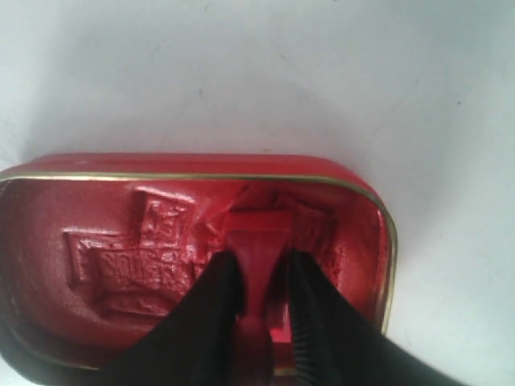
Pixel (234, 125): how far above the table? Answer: About 0 millimetres.
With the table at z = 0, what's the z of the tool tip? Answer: About 26 millimetres.
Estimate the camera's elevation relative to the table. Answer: About 125 millimetres.
